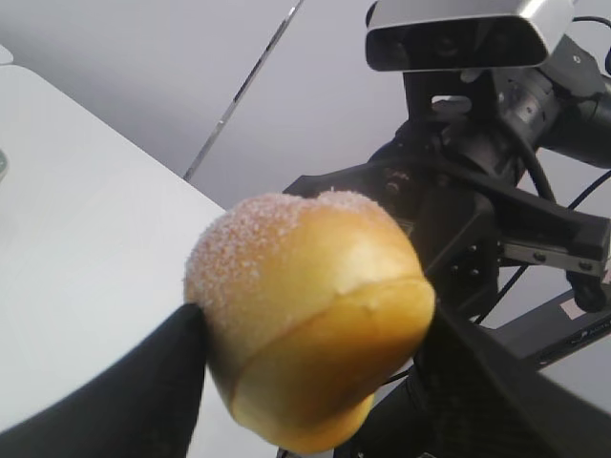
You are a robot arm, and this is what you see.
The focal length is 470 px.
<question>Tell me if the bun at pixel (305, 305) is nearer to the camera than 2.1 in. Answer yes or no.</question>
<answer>no</answer>
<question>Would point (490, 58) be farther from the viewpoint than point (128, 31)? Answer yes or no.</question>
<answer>no</answer>
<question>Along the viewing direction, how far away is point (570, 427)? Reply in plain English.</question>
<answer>The depth is 2.6 in.</answer>
